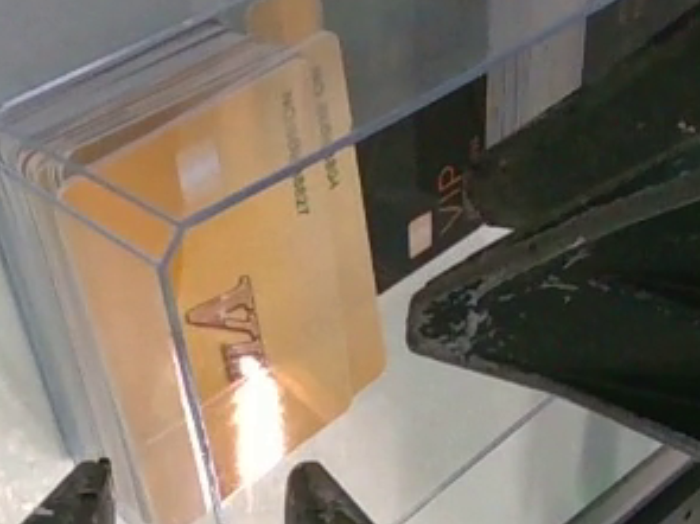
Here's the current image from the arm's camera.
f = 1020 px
[request] Along the viewing direction, how far away is the point at column 670, row 335?
[reply] In this image, the depth of the point at column 670, row 335 is roughly 172 mm.
[request] For this image, determine the depth of the point at column 323, row 5.
[reply] Along the camera's viewing axis, the point at column 323, row 5 is 223 mm out.
[request] Quick sanity check: the point at column 658, row 107 more than 400 mm out from the camera? Reply YES or NO.
[reply] NO
[request] Tell me the distance between the camera and the point at column 511, row 349.
[reply] Seen from the camera, the point at column 511, row 349 lies at a depth of 183 mm.
[request] The point at column 131, row 290 is less than 400 mm from camera, true? Reply YES or NO.
[reply] YES
[request] i need the depth for the point at column 506, row 515
[reply] The range from the camera to the point at column 506, row 515 is 399 mm.
